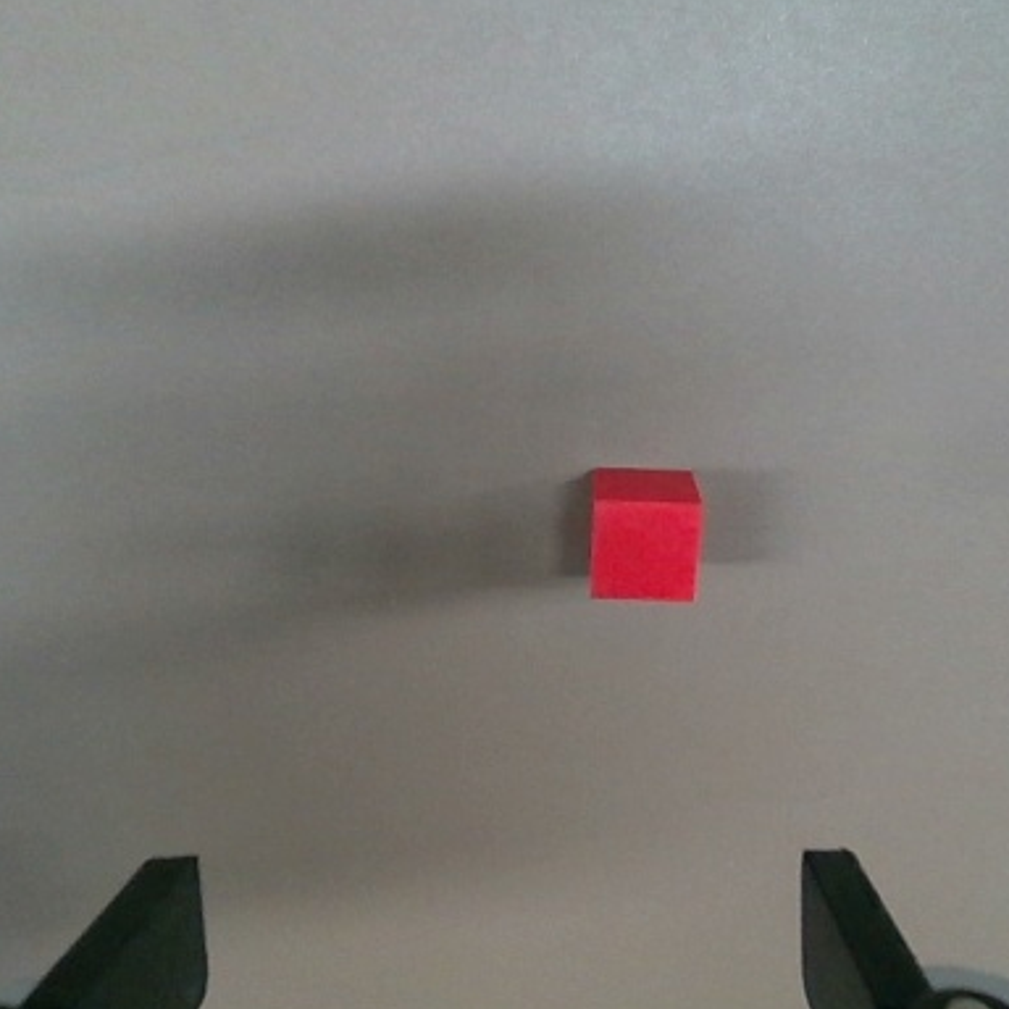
Operator: The small bright red cube — how wide is it in reality? Answer in a sentence.
Robot: I'd estimate 3.6 centimetres.
